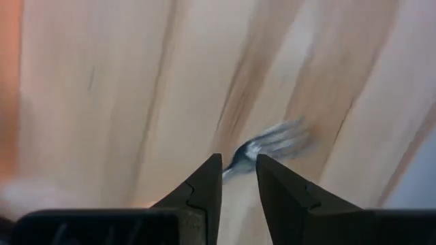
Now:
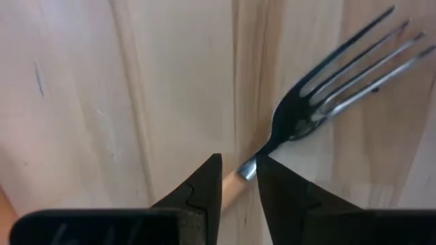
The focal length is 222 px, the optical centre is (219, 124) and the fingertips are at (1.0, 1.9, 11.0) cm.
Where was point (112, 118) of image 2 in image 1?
[131, 120]
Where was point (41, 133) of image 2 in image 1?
[72, 113]
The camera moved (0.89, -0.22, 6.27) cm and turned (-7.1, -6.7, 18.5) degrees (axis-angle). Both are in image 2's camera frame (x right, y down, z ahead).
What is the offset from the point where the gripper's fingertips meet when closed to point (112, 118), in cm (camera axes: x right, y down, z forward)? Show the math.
In image 1: (131, 120)
Lens distortion: small
Corrected for the turn = (131, 120) rotated by (7.1, 6.7, -18.5) degrees = (158, 117)
Parallax in x = 158 − 112 = 46 px
Pixels from centre = 158 − 219 = -61 px
Depth = (focal length × move right − pixels from centre × move ahead) / parallax = (222 × 0.89 − (-61) × 6.27) / 46 = (197.58 − (-382.47)) / 46 = 580.05 / 46 = 12.6 cm
Right of the camera = (x − centre x) × depth / focal length = (112 − 219) × 12.6 / 222 = -6.1 cm
Down from the camera = (y − centre y) × depth / focal length = (118 − 124) × 12.6 / 222 = -0.3 cm
Offset = (right, down, depth) − fingertips = (-6.1, -0.3, 12.6) − (1.0, 1.9, 11.0) = (-7.1, -2.2, 1.6) cm
If I closed now, would that point be between the fingertips? no
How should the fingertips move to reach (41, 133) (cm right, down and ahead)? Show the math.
In image 1: (72, 113)
Lens distortion: small
Corrected for the turn = (72, 113) rotated by (7.1, 6.7, -18.5) degrees = (106, 128)
Parallax in x = 106 − 41 = 65 px
Pixels from centre = 106 − 219 = -113 px
Depth = (focal length × move right − pixels from centre × move ahead) / parallax = (222 × 0.89 − (-113) × 6.27) / 65 = (197.58 − (-708.51)) / 65 = 906.09 / 65 = 13.9 cm
Right of the camera ≈ -11.3 cm
Down from the camera ≈ 0.5 cm
Offset = (right, down, depth) − fingertips = (-11.3, 0.5, 13.9) − (1.0, 1.9, 11.0) = (-12.3, -1.4, 2.9) cm
If I closed now, would that point be between the fingertips? no
